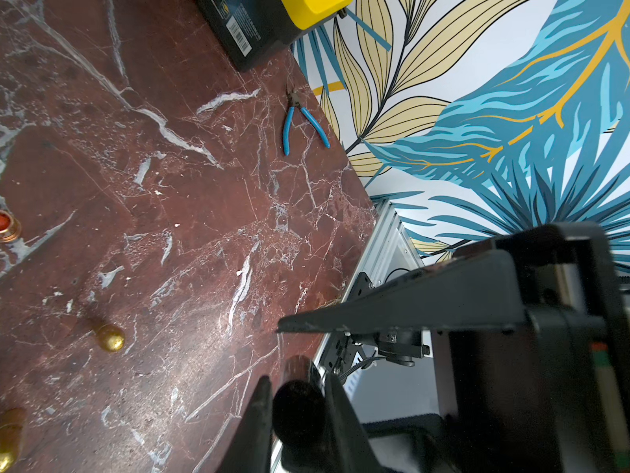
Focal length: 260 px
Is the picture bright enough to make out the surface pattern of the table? Yes, the lighting is bright enough to show the pattern clearly.
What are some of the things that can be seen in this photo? There is a reddish marble-look table, a small blue-handled hand tool, a black and yellow object, some shiny gold objects, a leaf-patterned backdrop and black gripper parts.
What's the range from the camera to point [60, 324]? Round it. 23 centimetres
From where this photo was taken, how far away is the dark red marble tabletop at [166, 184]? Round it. 31 centimetres
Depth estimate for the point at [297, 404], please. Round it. 9 centimetres
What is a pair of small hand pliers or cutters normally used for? They are normally used for gripping, bending or snipping wire and other small parts.
